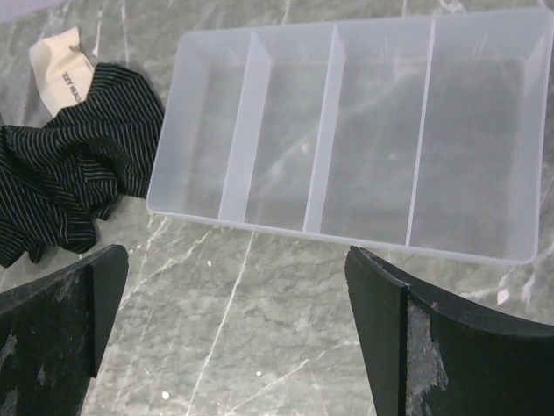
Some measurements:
Operator: What's farther from the viewpoint: point (x=423, y=190) or point (x=535, y=394)? Answer in a sentence.
Robot: Checking point (x=423, y=190) against point (x=535, y=394), the farther from the camera turns out to be point (x=423, y=190).
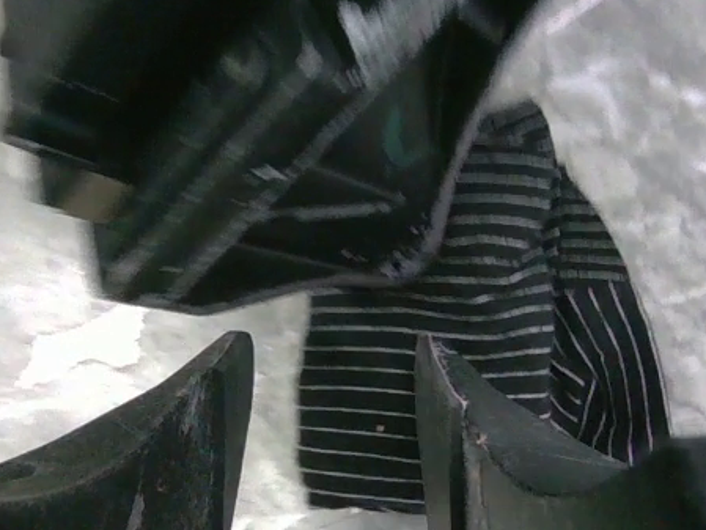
Operator: What's farther from the viewpoint: point (x=148, y=522) or point (x=692, y=433)? Answer in a sentence.
Robot: Checking point (x=148, y=522) against point (x=692, y=433), the farther from the camera turns out to be point (x=692, y=433).
